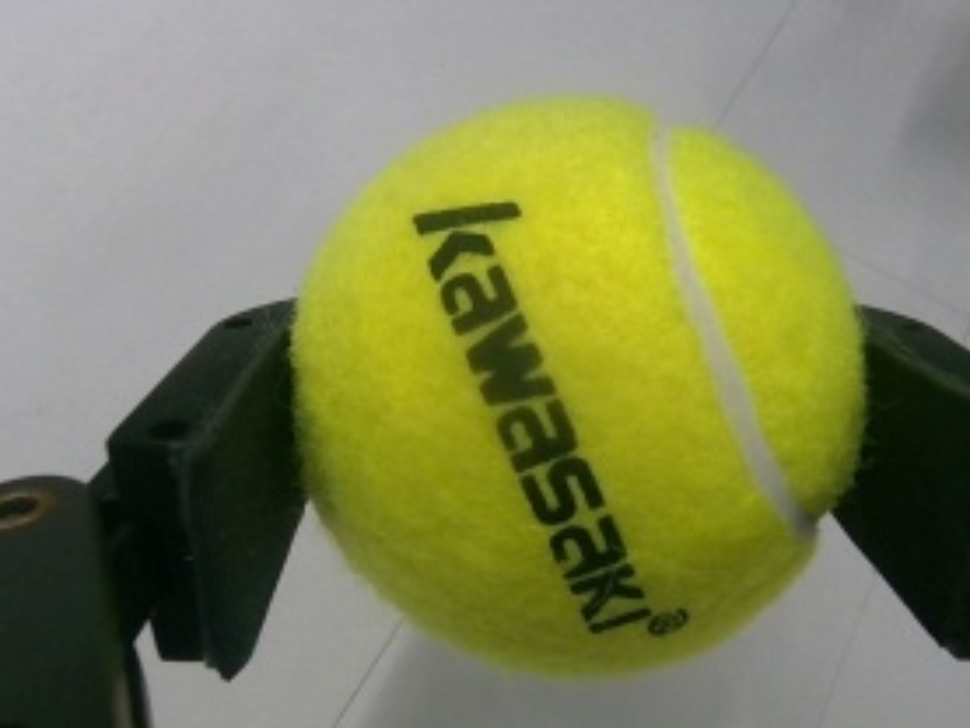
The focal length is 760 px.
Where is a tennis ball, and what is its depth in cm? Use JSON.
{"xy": [579, 404], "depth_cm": 7.7}
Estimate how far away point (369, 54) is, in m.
0.24
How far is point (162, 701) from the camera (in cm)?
15.8
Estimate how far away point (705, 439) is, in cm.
7.8
